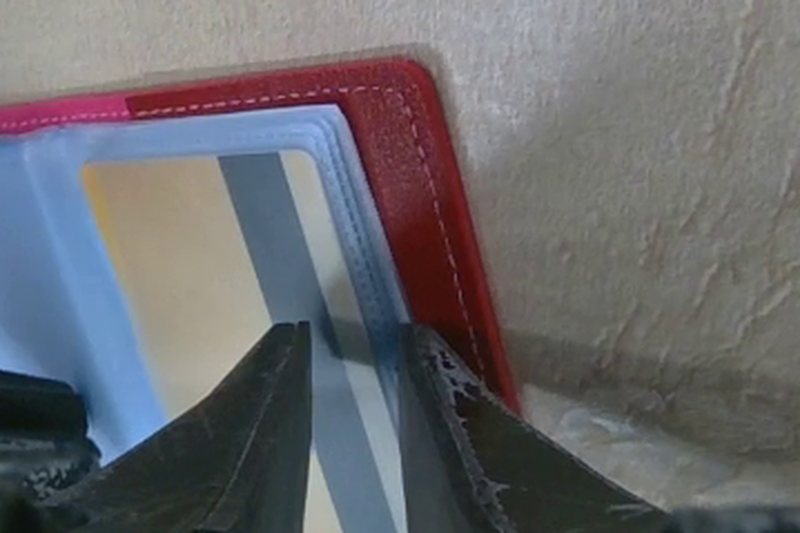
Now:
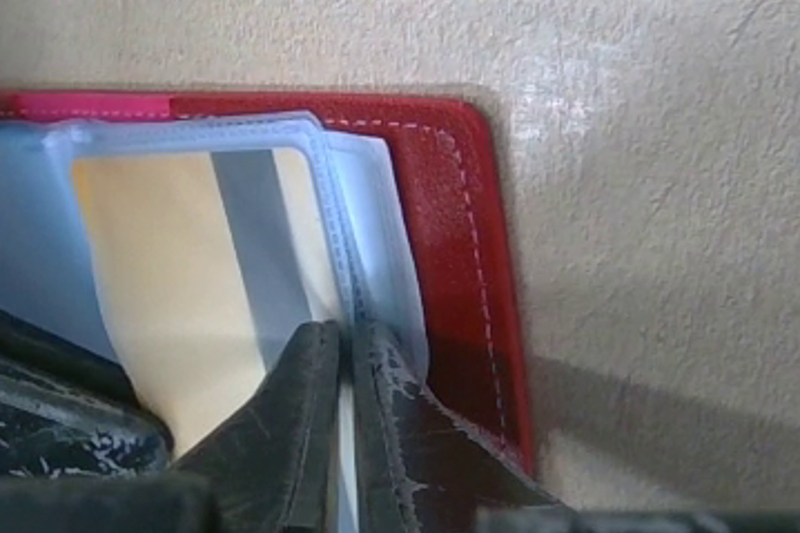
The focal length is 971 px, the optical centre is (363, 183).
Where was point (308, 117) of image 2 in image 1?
moved
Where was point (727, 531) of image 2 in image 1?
on the gripper
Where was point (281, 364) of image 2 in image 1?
on the gripper
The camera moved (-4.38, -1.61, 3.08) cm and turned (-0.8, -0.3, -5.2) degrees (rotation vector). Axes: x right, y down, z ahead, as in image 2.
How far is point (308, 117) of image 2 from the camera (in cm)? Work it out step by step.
In image 1: it moved, so can't triangulate
Estimated depth: about 14.2 cm
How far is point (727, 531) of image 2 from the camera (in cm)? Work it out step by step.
In image 1: it moves with the camera, so can't triangulate
Estimated depth: about 3.3 cm
